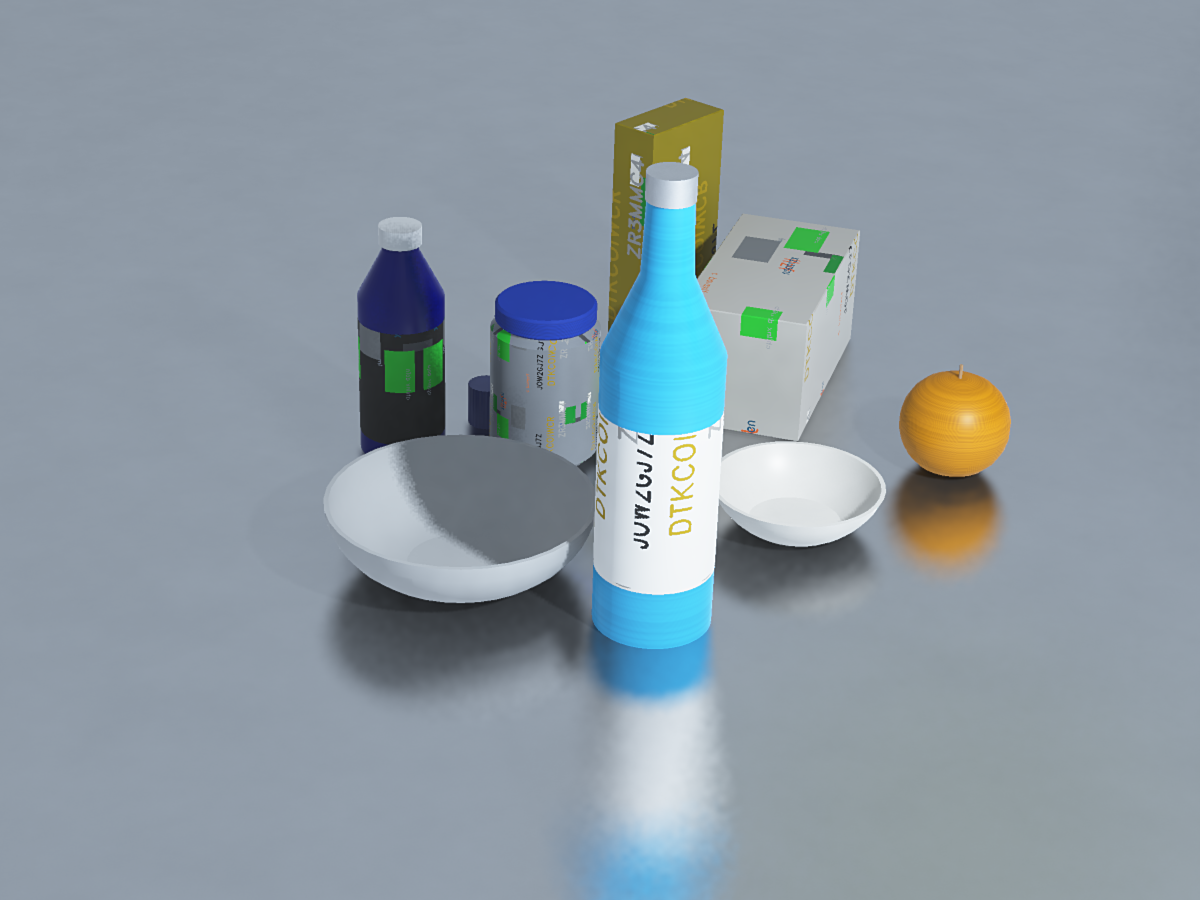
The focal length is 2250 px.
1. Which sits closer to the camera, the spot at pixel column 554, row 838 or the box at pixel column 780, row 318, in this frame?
the spot at pixel column 554, row 838
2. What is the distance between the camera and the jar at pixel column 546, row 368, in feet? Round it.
5 feet
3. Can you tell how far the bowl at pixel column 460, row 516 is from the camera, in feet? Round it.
5 feet
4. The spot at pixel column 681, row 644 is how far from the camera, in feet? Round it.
5 feet
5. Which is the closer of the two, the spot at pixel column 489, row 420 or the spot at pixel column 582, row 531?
the spot at pixel column 582, row 531
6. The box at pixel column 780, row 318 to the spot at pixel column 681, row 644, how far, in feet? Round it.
1 foot
